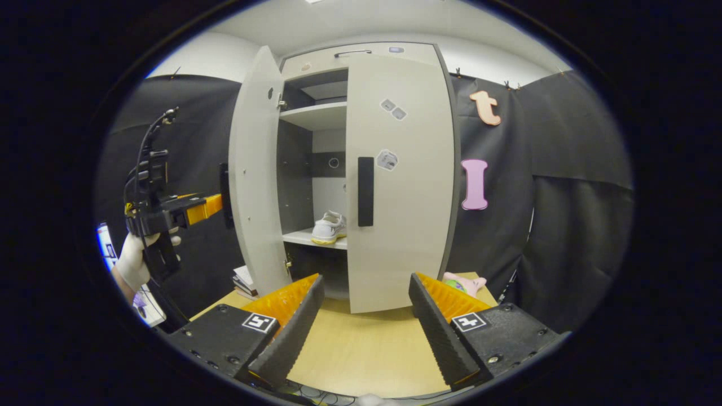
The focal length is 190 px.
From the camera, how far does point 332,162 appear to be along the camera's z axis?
73.1 centimetres

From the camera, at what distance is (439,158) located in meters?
0.37

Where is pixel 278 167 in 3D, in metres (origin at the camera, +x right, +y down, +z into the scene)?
(-0.259, -0.141, 0.505)

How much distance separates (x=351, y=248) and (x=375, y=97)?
0.38m

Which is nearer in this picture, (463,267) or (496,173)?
(496,173)

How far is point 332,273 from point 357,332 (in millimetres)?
271

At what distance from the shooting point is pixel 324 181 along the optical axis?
757 millimetres

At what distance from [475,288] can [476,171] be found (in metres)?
0.69

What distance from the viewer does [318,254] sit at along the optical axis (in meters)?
0.77

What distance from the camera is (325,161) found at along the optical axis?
73.6cm

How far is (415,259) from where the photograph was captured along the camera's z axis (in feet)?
1.38

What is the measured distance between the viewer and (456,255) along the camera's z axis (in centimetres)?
95.0

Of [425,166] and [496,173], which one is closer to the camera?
[425,166]

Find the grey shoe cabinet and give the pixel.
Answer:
(316,61)

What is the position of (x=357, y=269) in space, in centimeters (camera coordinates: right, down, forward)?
(-0.9, 16.9, 40.8)

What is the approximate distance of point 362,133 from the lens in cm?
33.7

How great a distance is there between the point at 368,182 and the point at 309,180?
457 mm

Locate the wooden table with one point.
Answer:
(361, 350)

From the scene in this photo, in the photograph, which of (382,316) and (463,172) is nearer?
(382,316)
